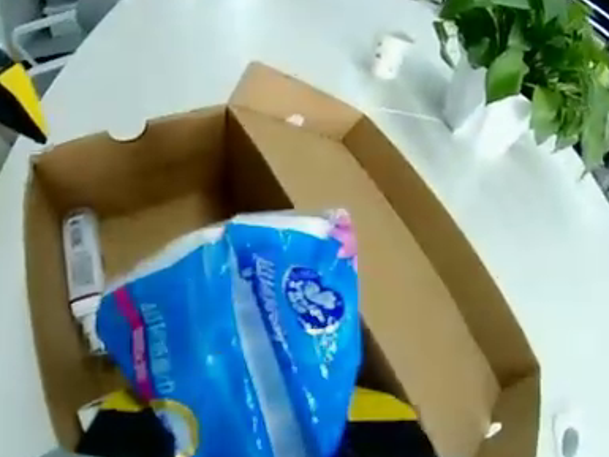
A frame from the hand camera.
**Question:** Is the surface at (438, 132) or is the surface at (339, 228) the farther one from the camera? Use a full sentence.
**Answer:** Between the surface at (339, 228) and the surface at (438, 132), the one that lies farther from the camera is the surface at (438, 132).

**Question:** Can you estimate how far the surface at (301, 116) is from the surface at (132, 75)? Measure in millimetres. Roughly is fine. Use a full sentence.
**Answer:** The distance separating the surface at (132, 75) and the surface at (301, 116) is roughly 282 mm.

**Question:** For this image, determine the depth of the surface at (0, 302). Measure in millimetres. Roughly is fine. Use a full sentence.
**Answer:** In camera coordinates, the surface at (0, 302) has a depth of 180 mm.

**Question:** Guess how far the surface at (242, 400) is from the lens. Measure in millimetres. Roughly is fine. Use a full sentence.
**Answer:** The surface at (242, 400) sits 70 mm from the camera.

